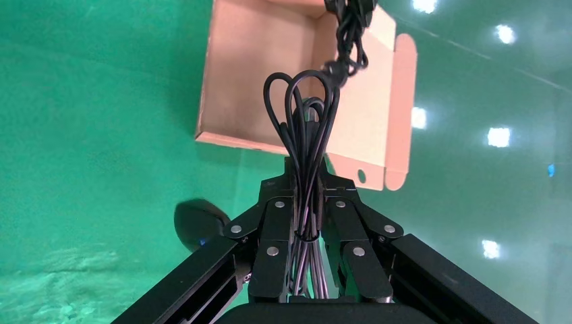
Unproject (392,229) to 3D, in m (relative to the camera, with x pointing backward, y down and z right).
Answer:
(-0.102, 0.022, 0.036)

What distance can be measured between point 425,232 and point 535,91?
0.505 metres

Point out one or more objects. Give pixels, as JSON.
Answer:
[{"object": "mouse cord", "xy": [304, 128]}]

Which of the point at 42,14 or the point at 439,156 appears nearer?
the point at 42,14

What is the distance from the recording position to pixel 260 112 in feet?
1.402

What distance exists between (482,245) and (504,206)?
4.52 inches

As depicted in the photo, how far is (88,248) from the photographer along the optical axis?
1.113 feet

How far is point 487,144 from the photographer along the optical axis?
25.58 inches

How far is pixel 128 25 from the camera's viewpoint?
36.0 centimetres

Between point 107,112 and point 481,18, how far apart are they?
758mm

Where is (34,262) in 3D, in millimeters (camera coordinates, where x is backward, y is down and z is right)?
(-319, 106, -277)

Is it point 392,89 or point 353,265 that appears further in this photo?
point 392,89

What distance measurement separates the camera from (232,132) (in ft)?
1.348

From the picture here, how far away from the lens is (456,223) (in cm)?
60.3

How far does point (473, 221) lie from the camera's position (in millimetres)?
626

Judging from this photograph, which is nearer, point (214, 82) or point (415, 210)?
point (214, 82)

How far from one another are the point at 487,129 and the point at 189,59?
0.634 m

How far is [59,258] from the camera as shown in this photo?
32.8 centimetres
